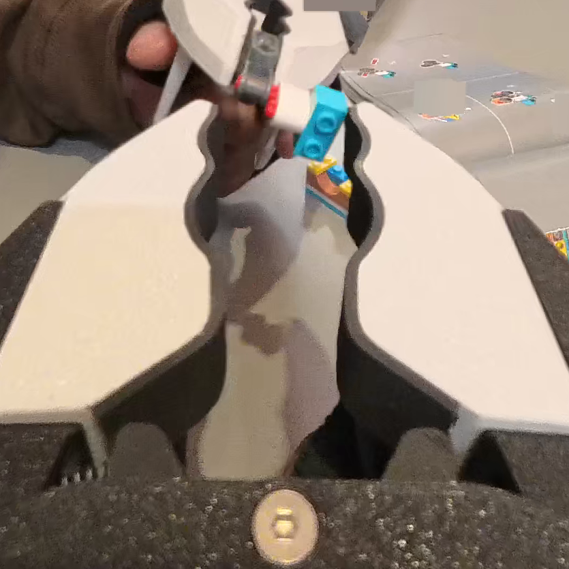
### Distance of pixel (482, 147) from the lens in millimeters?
307 millimeters

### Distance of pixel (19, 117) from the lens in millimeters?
320 millimeters

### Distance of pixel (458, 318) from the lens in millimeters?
79 millimeters

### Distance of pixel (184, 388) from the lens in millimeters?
77 millimeters

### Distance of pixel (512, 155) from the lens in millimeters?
290 millimeters

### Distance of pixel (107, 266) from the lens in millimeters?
83 millimeters

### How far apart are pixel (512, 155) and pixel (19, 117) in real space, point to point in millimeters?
290 millimeters

